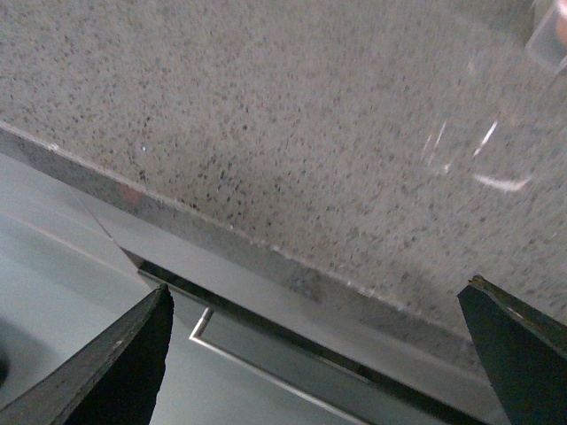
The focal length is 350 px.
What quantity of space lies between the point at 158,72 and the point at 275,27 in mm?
86

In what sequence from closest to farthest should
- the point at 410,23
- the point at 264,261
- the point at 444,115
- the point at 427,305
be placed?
the point at 427,305 < the point at 264,261 < the point at 444,115 < the point at 410,23

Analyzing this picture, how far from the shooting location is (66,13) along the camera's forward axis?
229mm

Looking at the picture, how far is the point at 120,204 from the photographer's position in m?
0.20

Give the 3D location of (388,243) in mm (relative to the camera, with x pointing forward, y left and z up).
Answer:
(161, -48, -11)

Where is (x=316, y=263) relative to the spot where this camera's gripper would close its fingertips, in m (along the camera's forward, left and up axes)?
(0.054, -0.006, 0.001)

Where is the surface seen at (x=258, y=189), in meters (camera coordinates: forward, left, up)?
(0.172, 0.012, 0.014)

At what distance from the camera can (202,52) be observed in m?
0.22

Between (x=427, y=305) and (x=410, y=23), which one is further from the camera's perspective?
(x=410, y=23)

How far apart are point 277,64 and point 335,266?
0.13 m

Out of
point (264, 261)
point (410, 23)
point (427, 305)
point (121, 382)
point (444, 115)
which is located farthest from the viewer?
point (410, 23)

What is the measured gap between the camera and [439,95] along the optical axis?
214 millimetres

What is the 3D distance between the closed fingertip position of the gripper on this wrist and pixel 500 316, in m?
0.05

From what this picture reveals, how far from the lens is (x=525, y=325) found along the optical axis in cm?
7.8

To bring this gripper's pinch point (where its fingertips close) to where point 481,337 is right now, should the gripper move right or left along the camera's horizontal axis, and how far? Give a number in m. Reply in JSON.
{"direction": "right", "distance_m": 0.042}

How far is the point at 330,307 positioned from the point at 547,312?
95mm

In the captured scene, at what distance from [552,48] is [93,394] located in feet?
0.98

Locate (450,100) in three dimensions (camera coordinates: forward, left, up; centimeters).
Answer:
(21.2, -10.1, 7.1)

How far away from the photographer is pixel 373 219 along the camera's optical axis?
6.55 inches

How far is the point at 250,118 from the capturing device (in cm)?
19.4

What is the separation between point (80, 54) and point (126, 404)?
21.5 cm

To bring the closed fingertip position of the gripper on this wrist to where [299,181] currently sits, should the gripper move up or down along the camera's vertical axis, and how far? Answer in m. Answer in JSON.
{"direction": "up", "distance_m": 0.039}

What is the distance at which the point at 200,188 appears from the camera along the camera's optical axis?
171 mm

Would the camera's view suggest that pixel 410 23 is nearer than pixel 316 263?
No

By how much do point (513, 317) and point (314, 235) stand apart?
0.09 meters

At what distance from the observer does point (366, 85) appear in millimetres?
213

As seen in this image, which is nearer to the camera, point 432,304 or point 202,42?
point 432,304
